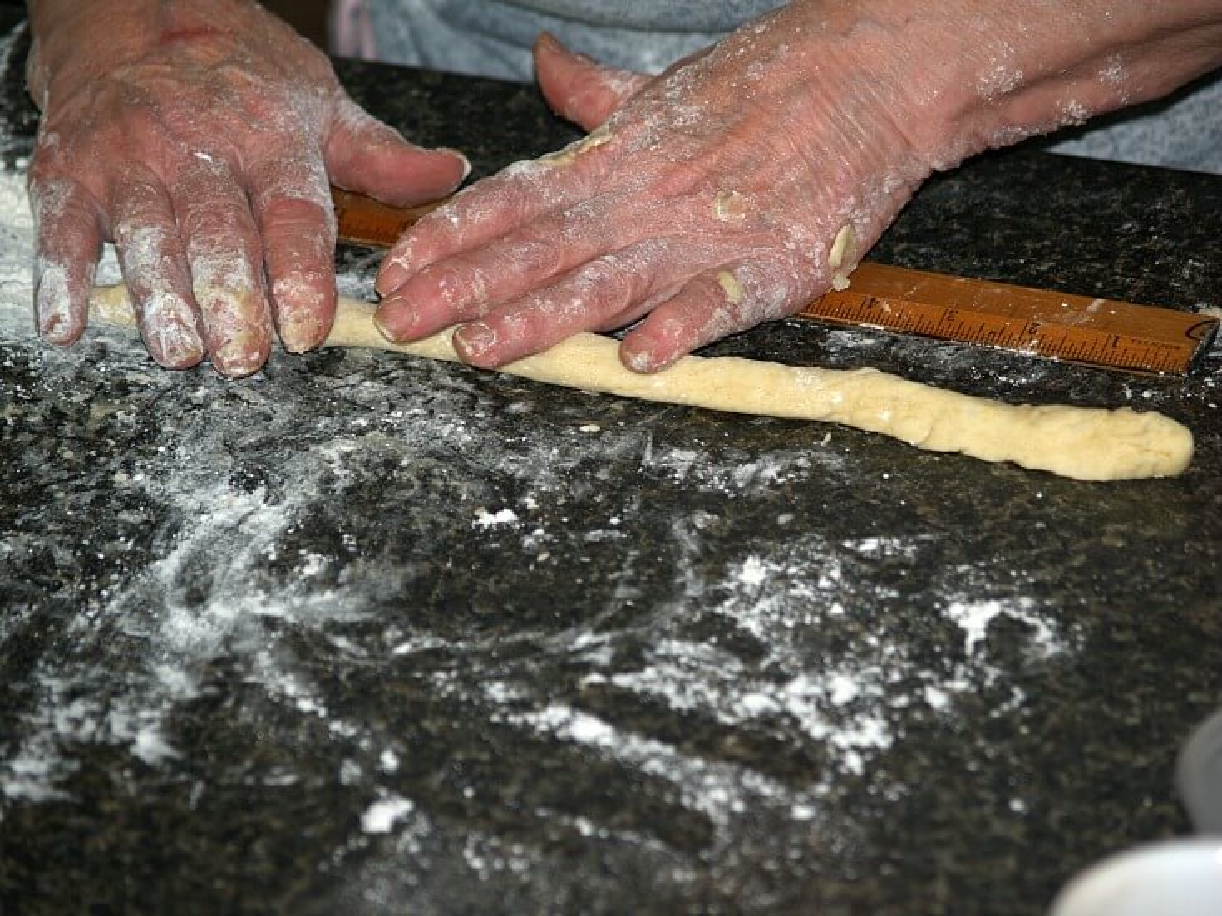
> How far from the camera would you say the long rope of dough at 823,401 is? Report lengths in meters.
Close to 0.499 meters.
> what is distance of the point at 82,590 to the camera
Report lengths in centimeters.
It's 46.3 centimeters away.
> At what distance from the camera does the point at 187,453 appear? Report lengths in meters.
Looks like 0.501 meters.
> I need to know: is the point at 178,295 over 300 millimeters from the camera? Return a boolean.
True
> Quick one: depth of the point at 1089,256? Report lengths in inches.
Roughly 21.9 inches.
